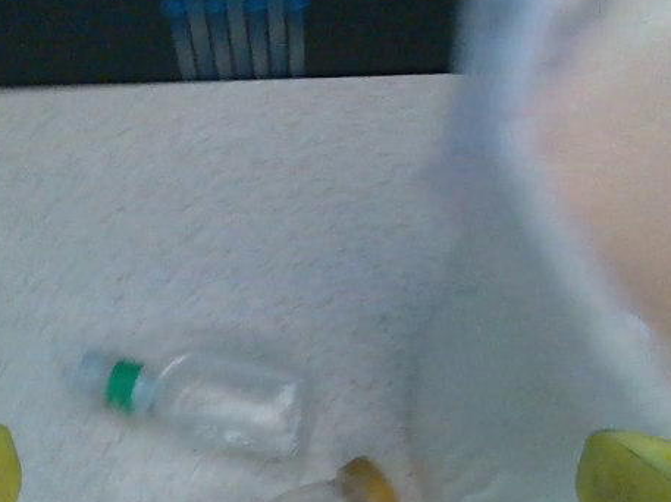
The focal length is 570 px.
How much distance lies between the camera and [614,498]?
0.087m

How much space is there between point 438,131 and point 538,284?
1.437 ft

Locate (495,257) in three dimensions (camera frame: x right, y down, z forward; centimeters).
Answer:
(3.9, 0.2, 14.3)

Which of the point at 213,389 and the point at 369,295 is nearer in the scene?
the point at 213,389

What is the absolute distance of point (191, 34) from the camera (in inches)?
20.98

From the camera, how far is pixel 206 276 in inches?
18.06

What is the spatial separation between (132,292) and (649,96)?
0.372 m

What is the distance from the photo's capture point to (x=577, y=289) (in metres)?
0.124

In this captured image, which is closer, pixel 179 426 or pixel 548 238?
pixel 548 238

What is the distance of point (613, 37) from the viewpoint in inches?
10.19

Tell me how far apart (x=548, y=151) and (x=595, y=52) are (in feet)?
0.195

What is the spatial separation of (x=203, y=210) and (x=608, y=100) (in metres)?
0.322

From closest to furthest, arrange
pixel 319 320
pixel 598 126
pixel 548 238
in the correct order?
pixel 548 238
pixel 598 126
pixel 319 320

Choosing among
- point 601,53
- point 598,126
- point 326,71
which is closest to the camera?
point 601,53

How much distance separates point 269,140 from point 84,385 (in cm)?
27.8

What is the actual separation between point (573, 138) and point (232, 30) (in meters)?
0.349

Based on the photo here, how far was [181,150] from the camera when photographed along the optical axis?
0.527 metres

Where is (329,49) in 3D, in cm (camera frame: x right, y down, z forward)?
(-0.6, -19.8, 55.9)

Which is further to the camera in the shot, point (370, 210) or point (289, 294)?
point (370, 210)

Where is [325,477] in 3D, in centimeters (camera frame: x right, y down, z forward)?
(-0.7, 15.2, 38.5)

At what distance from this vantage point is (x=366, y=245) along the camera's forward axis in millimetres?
480

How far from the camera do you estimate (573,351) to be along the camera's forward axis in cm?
12.9

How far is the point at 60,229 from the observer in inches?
18.77
